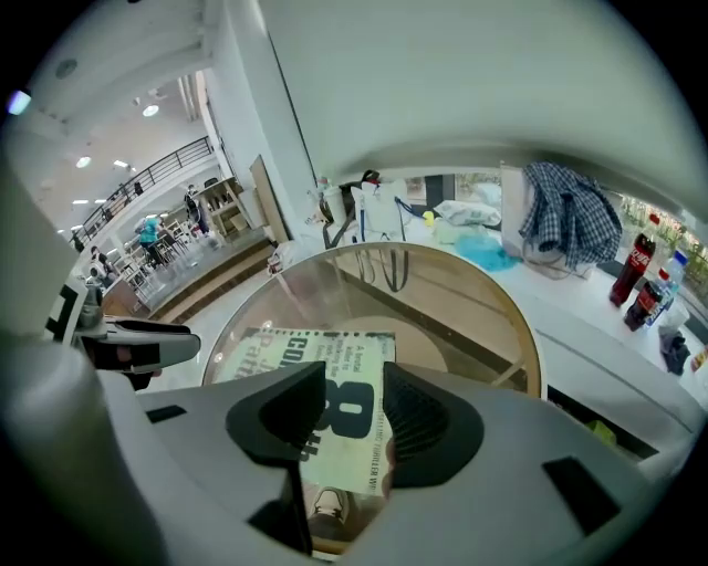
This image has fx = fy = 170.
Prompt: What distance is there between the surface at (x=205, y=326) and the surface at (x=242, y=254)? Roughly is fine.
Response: 98 centimetres.

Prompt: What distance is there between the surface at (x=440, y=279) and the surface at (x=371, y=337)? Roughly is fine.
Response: 40 centimetres.

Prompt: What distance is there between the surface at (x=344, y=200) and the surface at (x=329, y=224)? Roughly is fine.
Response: 17 centimetres.

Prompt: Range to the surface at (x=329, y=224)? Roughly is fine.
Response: 94 centimetres.

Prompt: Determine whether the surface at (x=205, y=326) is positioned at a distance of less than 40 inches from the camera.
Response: Nope.

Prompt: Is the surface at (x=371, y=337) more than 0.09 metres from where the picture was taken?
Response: Yep.

